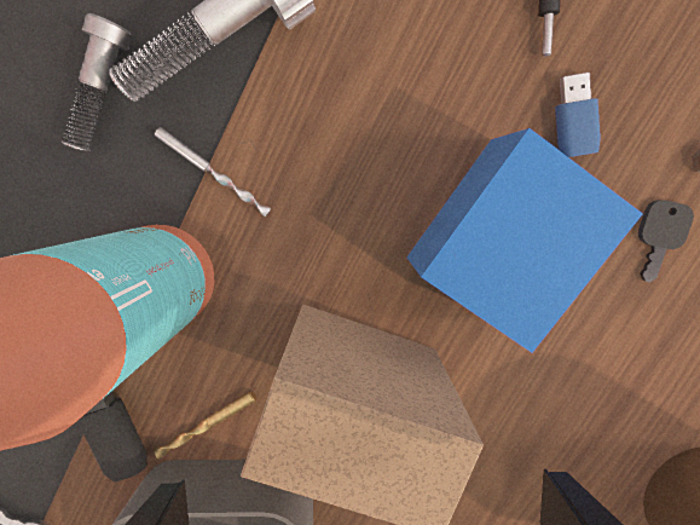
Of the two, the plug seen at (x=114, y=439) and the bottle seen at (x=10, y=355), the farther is the plug.
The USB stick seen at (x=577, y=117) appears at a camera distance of 0.208m.
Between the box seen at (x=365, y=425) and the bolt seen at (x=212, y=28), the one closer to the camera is the box.
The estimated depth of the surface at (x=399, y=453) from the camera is 0.150m.
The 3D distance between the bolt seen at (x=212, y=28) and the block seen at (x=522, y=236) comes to 0.152m.
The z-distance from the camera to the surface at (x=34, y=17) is 0.212m.
